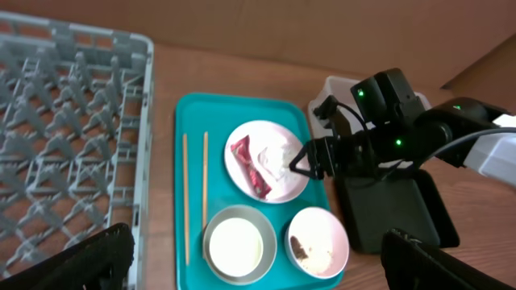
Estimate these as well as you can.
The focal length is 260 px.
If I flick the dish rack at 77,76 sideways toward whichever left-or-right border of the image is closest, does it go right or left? Left
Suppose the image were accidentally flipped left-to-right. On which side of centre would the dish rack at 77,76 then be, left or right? Right
